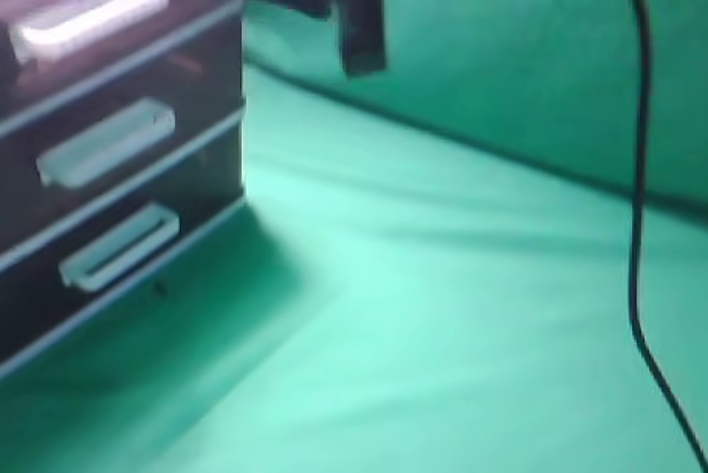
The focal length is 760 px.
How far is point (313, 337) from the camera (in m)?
0.626
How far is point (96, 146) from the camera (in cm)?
54.1
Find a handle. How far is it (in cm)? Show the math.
Location: (138, 236)
Endpoints: (67, 285), (175, 214)
Apparent size = sqrt((175 - 67)**2 + (285 - 214)**2) = 129 px
Physical size ~ 10.9 cm
Depth = focal length * physical size / apparent size = 760 * 10.9 / 129 = 64.2 cm
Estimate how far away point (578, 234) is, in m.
0.700
